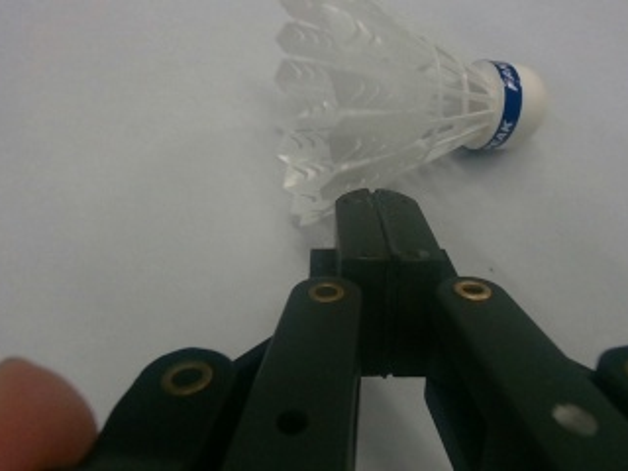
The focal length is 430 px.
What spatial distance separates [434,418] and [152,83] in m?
0.148

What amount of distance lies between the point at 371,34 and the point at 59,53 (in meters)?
0.132

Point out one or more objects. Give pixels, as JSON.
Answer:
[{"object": "blue band", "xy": [507, 106]}]

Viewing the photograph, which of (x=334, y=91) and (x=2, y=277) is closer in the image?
(x=334, y=91)

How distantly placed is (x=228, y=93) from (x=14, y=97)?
80 millimetres

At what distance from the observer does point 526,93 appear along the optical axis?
120 mm

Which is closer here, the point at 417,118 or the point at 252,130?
the point at 417,118

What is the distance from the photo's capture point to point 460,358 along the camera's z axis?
0.207ft

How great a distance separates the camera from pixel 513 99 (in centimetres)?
11.9

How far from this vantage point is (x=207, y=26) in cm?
17.3

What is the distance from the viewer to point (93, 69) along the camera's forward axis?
6.59 inches

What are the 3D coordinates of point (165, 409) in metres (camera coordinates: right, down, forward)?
(-0.019, 0.022, 0.055)

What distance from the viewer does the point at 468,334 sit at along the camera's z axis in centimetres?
6.2

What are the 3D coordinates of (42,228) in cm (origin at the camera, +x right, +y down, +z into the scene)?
(-8.4, -0.2, 13.8)

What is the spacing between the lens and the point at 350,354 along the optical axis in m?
0.060

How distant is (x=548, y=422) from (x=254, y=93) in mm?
139

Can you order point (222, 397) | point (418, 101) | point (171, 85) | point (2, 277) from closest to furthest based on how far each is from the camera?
1. point (222, 397)
2. point (418, 101)
3. point (2, 277)
4. point (171, 85)

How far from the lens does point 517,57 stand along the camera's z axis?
15.3 cm
